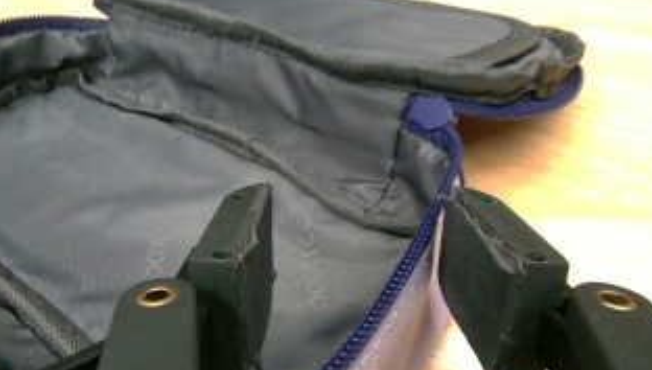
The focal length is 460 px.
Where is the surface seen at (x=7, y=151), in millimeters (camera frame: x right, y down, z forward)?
(-133, -14, 187)

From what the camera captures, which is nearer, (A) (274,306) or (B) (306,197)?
(A) (274,306)

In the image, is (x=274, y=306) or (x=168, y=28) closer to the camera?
(x=274, y=306)

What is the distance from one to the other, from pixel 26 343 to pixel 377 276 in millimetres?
96

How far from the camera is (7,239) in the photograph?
0.510 ft

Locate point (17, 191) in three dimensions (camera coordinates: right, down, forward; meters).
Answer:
(-0.118, 0.002, 0.172)

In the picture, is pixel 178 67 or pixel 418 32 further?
pixel 178 67

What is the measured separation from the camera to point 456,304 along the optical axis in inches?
3.43

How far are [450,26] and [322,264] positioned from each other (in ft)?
0.33

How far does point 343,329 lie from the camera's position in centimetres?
10.5

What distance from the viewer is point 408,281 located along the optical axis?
0.275 feet

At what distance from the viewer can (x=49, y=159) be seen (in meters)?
0.18

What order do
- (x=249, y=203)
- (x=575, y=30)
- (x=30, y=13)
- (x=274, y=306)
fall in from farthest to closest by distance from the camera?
(x=30, y=13), (x=575, y=30), (x=274, y=306), (x=249, y=203)

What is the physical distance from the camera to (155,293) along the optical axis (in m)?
0.07

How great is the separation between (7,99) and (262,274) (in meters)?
0.19

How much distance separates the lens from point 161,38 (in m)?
0.19

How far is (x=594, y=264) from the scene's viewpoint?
5.44 inches

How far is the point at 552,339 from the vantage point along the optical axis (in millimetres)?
69

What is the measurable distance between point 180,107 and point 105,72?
50 mm

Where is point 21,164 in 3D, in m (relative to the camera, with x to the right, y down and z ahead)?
(-0.123, -0.008, 0.181)

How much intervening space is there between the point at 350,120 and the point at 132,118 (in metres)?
0.10

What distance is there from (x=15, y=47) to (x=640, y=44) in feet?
0.89

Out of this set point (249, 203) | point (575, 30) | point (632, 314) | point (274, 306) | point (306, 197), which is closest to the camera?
point (632, 314)
